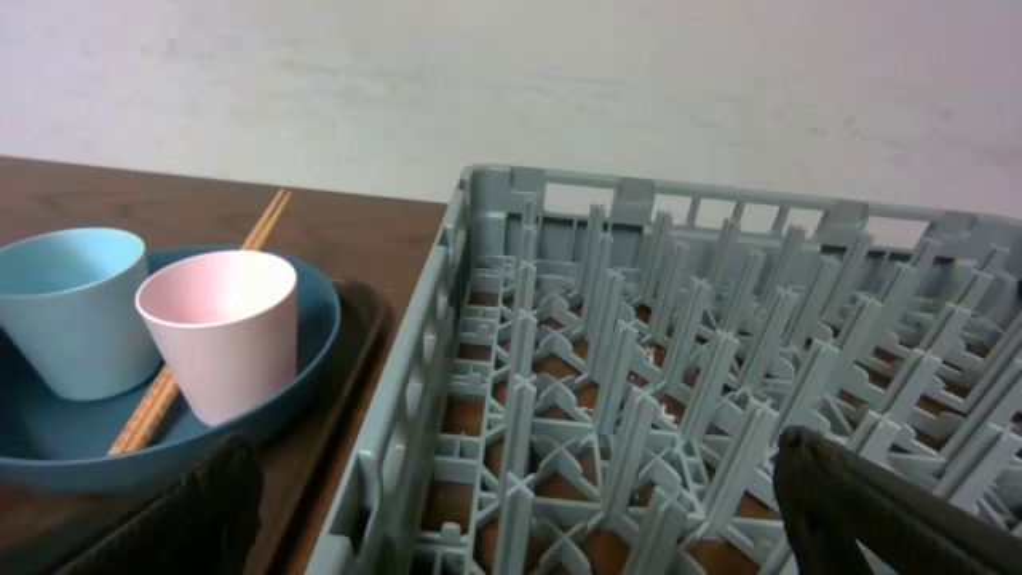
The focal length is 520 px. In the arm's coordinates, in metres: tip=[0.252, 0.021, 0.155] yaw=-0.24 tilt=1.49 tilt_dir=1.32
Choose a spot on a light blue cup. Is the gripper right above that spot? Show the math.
Light blue cup: pixel (72, 270)
Spot straight below the gripper: below the image
Offset right in the image ≈ -0.253 m
Offset up in the image ≈ 0.202 m
Image right, in the arm's axes = (cos(yaw), sin(yaw)) = (cos(-0.24), sin(-0.24)) = (0.971, -0.238)
Image up, in the arm's axes = (-sin(yaw), cos(yaw)) = (0.238, 0.971)
Move = offset right × image right + offset up × image up = -0.253 × (0.971, -0.238) + 0.202 × (0.238, 0.971) = (-0.198, 0.256) m
Target = tip + move = (0.252, 0.021) + (-0.198, 0.256) = (0.054, 0.277) m
Distance to move = √((-0.198)² + 0.256²) = 0.324 m
Lined up (within 0.02 m)? 0.324 ≥ 0.02, so no
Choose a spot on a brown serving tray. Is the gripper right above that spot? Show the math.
Brown serving tray: pixel (37, 510)
Spot straight below the gripper: below the image
Offset right in the image ≈ -0.219 m
Offset up in the image ≈ 0.098 m
Image right, in the arm's axes = (cos(yaw), sin(yaw)) = (cos(-0.24), sin(-0.24)) = (0.971, -0.238)
Image up, in the arm's axes = (-sin(yaw), cos(yaw)) = (0.238, 0.971)
Move = offset right × image right + offset up × image up = -0.219 × (0.971, -0.238) + 0.098 × (0.238, 0.971) = (-0.189, 0.147) m
Target = tip + move = (0.252, 0.021) + (-0.189, 0.147) = (0.063, 0.168) m
Distance to move = √((-0.189)² + 0.147²) = 0.239 m
Lined up (within 0.02 m)? 0.239 ≥ 0.02, so no
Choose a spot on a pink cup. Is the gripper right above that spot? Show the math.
Pink cup: pixel (217, 302)
Spot straight below the gripper: below the image
Offset right in the image ≈ -0.166 m
Offset up in the image ≈ 0.193 m
Image right, in the arm's axes = (cos(yaw), sin(yaw)) = (cos(-0.24), sin(-0.24)) = (0.971, -0.238)
Image up, in the arm's axes = (-sin(yaw), cos(yaw)) = (0.238, 0.971)
Move = offset right × image right + offset up × image up = -0.166 × (0.971, -0.238) + 0.193 × (0.238, 0.971) = (-0.115, 0.227) m
Target = tip + move = (0.252, 0.021) + (-0.115, 0.227) = (0.137, 0.248) m
Distance to move = √((-0.115)² + 0.227²) = 0.254 m
Lined up (within 0.02 m)? 0.254 ≥ 0.02, so no
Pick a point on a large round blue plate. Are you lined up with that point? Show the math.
Large round blue plate: pixel (58, 432)
Spot straight below the gripper: below the image
Offset right in the image ≈ -0.242 m
Offset up in the image ≈ 0.143 m
Image right, in the arm's axes = (cos(yaw), sin(yaw)) = (cos(-0.24), sin(-0.24)) = (0.971, -0.238)
Image up, in the arm's axes = (-sin(yaw), cos(yaw)) = (0.238, 0.971)
Move = offset right × image right + offset up × image up = -0.242 × (0.971, -0.238) + 0.143 × (0.238, 0.971) = (-0.201, 0.196) m
Target = tip + move = (0.252, 0.021) + (-0.201, 0.196) = (0.051, 0.217) m
Distance to move = √((-0.201)² + 0.196²) = 0.281 m
Lined up (within 0.02 m)? 0.281 ≥ 0.02, so no
